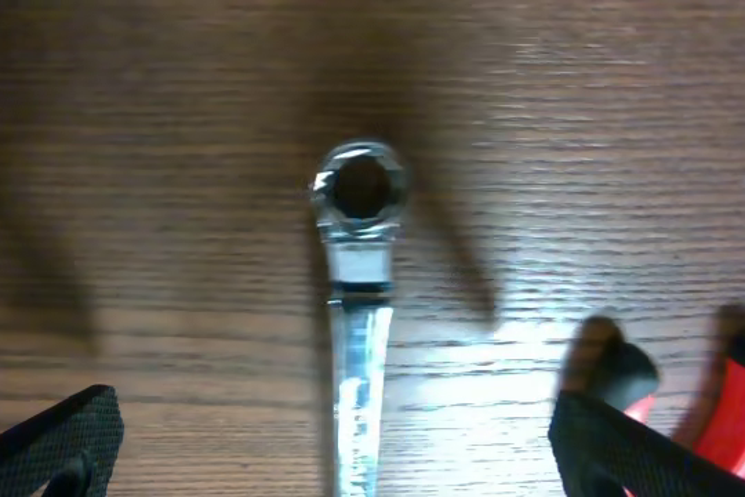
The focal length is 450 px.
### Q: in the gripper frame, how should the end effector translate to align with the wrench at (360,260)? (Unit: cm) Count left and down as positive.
[-1, -3]

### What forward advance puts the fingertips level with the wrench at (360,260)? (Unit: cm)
1

